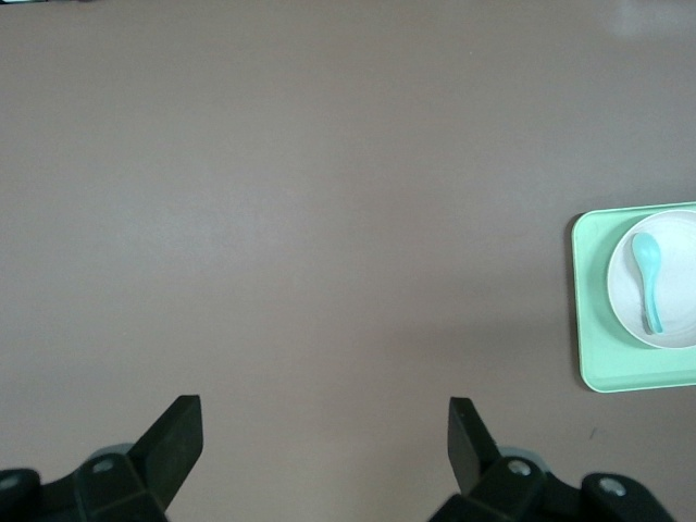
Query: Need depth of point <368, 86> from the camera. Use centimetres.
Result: 59.7 cm
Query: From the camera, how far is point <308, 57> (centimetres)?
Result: 59.5 cm
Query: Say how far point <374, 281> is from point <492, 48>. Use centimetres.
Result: 37.1 cm
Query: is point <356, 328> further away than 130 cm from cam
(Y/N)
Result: N
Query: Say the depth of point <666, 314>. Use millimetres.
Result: 597 mm
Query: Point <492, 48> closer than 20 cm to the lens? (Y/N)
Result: N
